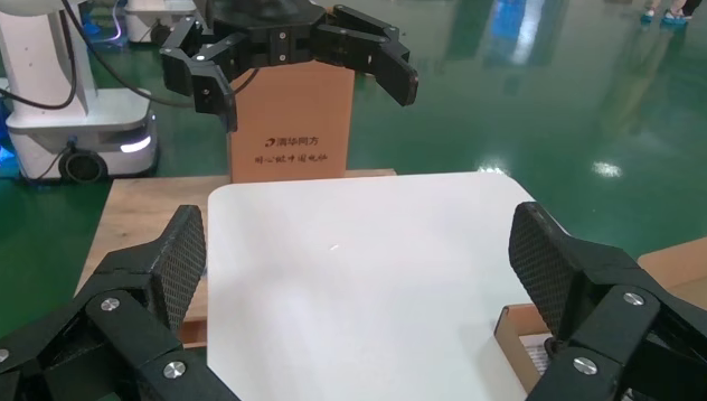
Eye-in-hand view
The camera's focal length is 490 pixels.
nearer of the box wall at [514, 326] and the tall cardboard carton at [289, 124]:
The box wall
nearer of the point at [526, 223] and the point at [309, 234]:
The point at [526, 223]
nearer of the point at [622, 217] and the point at [215, 138]:
The point at [622, 217]
